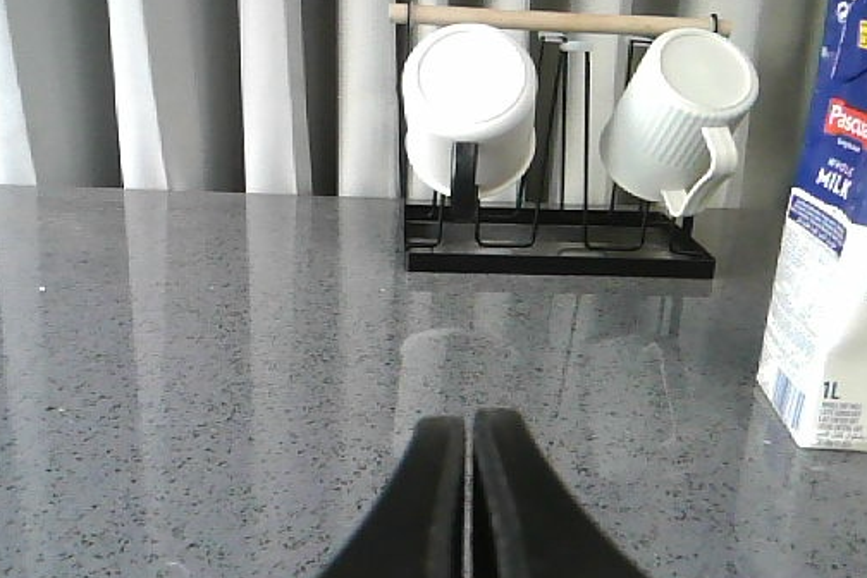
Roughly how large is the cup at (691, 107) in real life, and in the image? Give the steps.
True size: about 11.8 cm
Endpoints: (641, 197), (729, 41)
Size in the image = sqrt((729 - 641)^2 + (197 - 41)^2) = 179 px
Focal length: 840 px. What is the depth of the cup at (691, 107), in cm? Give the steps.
Depth = focal length * true size / size in the image = 840 * 11.8 / 179 = 55.4 cm
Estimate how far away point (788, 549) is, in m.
0.322
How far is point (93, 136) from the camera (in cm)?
77.5
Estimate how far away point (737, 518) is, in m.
0.339
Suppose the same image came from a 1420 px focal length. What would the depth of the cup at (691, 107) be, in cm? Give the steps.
Depth = focal length * true size / size in the image = 1420 * 11.8 / 179 = 93.6 cm
